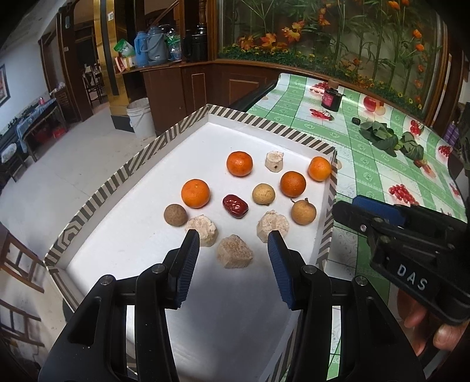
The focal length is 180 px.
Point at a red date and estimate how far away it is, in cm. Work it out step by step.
Position in the image: (237, 207)
Opposite edges: (224, 197), (245, 214)
Span in pixels = sqrt((245 - 224)**2 + (214 - 197)**2) = 27 px
True span ~ 2.7 cm
Distance = focal length * true span / span in pixels = 180 * 2.7 / 27 = 18.0 cm
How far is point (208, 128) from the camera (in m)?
0.292
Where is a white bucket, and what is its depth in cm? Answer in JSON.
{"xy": [139, 113], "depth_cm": 146.5}
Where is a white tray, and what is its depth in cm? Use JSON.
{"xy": [232, 329], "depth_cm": 11.6}
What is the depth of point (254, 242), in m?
0.171
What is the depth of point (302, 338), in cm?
4.1
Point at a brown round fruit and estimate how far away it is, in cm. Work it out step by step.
Position in the image: (175, 215)
Opposite edges: (163, 215), (187, 215)
Span in pixels = 187 - 163 = 24 px
True span ~ 2.3 cm
Distance = focal length * true span / span in pixels = 180 * 2.3 / 24 = 17.2 cm
